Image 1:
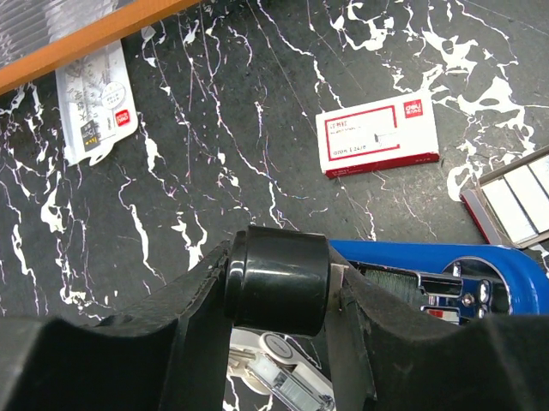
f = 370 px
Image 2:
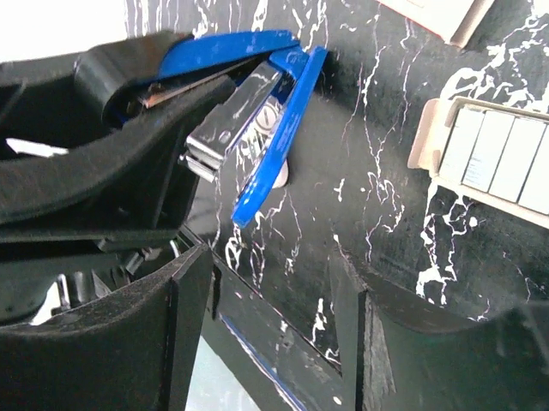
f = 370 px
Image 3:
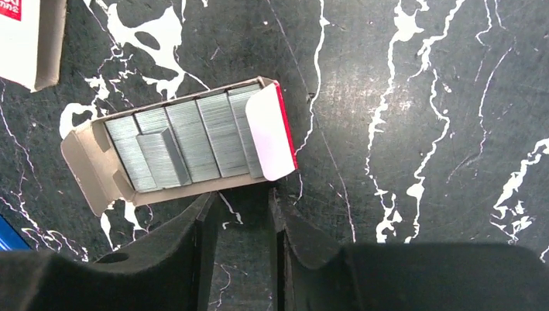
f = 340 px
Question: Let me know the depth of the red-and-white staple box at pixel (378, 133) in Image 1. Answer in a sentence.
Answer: In camera coordinates, the red-and-white staple box at pixel (378, 133) in Image 1 has a depth of 21.6 cm.

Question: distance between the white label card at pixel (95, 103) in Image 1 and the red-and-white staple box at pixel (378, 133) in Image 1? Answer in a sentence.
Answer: Measured point to point, the white label card at pixel (95, 103) in Image 1 and the red-and-white staple box at pixel (378, 133) in Image 1 are 25.5 cm apart.

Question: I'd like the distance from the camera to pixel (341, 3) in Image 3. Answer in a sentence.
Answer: The scene depth at pixel (341, 3) in Image 3 is 11.8 cm.

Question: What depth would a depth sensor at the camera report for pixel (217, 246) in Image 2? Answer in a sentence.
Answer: Measured from the camera, pixel (217, 246) in Image 2 is 41.2 cm away.

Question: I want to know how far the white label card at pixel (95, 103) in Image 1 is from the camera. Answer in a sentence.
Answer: Seen from the camera, the white label card at pixel (95, 103) in Image 1 lies at a depth of 33.4 cm.

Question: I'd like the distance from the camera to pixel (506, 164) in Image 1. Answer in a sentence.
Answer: The camera sees pixel (506, 164) in Image 1 at a depth of 20.2 cm.

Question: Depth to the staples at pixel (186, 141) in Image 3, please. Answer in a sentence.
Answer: From where the picture was taken, the staples at pixel (186, 141) in Image 3 is about 13.8 cm away.

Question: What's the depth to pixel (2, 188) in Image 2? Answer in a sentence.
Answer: Pixel (2, 188) in Image 2 sits 10.5 cm from the camera.

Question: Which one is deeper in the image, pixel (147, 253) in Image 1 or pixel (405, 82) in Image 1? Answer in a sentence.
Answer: For pixel (405, 82) in Image 1 versus pixel (147, 253) in Image 1, the deeper object is pixel (147, 253) in Image 1.

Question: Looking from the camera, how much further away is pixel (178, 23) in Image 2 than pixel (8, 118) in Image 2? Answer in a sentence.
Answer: How much farther pixel (178, 23) in Image 2 is than pixel (8, 118) in Image 2 from the camera: 27.9 cm.

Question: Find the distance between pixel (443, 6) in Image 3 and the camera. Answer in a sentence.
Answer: The camera sees pixel (443, 6) in Image 3 at a depth of 11.8 cm.

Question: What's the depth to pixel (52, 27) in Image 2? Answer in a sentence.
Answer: The z-distance from the camera to pixel (52, 27) in Image 2 is 56.4 cm.

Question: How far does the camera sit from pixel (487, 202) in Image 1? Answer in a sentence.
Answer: Along the camera's viewing axis, pixel (487, 202) in Image 1 is 19.8 cm out.

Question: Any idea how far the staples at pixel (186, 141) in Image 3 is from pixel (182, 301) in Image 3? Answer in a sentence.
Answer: The staples at pixel (186, 141) in Image 3 and pixel (182, 301) in Image 3 are 6.8 cm apart.

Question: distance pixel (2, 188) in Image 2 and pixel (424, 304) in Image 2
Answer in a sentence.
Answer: The real-world distance between pixel (2, 188) in Image 2 and pixel (424, 304) in Image 2 is approximately 11.6 cm.

